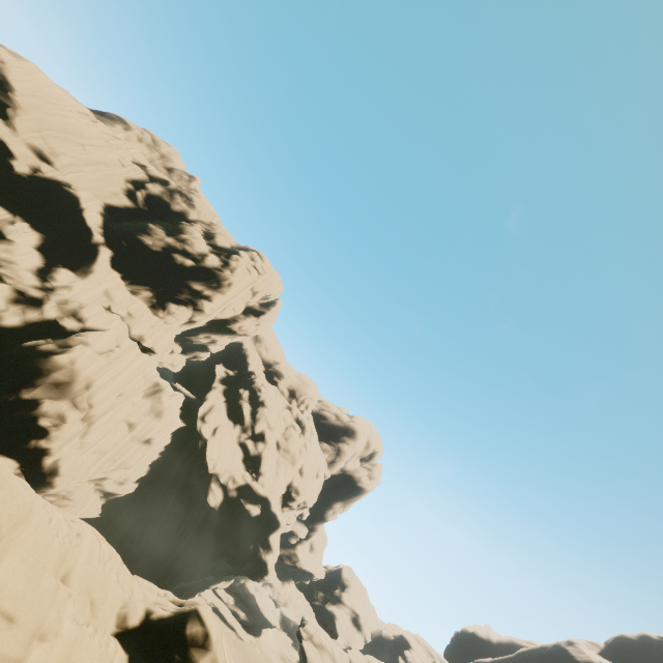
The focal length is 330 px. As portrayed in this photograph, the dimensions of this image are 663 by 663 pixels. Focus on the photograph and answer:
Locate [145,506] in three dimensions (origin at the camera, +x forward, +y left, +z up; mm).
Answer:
(35812, 20089, -18858)

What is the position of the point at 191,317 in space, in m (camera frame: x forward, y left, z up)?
(38.81, 16.43, 1.64)

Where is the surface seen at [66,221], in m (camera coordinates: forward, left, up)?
(32.62, 26.05, 10.86)

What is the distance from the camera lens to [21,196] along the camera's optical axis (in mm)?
31047

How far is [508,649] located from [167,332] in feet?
296

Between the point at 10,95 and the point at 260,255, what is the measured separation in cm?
2754

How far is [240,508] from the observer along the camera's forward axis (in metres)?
40.4

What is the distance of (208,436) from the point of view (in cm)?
4297

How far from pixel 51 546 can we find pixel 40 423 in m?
24.9

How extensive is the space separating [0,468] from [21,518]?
4.08 feet

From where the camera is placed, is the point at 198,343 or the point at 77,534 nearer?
the point at 77,534

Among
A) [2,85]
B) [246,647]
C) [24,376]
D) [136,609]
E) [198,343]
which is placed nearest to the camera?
[136,609]

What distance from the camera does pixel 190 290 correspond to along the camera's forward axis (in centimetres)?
3791

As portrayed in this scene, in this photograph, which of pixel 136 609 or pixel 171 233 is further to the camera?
pixel 171 233

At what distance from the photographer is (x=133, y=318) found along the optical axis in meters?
33.1

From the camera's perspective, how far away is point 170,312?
3656 centimetres

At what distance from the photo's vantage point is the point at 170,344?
36406 mm

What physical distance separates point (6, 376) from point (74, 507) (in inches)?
544

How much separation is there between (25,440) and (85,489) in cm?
829

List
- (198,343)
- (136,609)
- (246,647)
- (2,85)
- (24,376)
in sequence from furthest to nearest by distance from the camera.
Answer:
(246,647)
(198,343)
(2,85)
(24,376)
(136,609)

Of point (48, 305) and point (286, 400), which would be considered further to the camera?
point (286, 400)

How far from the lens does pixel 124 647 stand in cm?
809

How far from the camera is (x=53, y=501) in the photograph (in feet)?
97.9
